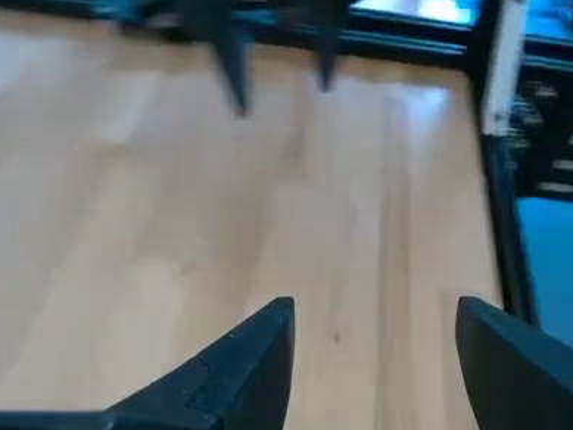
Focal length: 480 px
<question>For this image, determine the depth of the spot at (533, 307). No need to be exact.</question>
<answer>It's about 0.36 meters away.</answer>
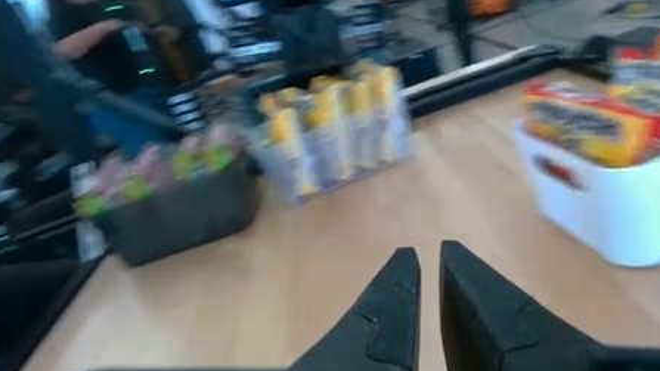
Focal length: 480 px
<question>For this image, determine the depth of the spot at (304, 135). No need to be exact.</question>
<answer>It's about 0.57 meters away.</answer>
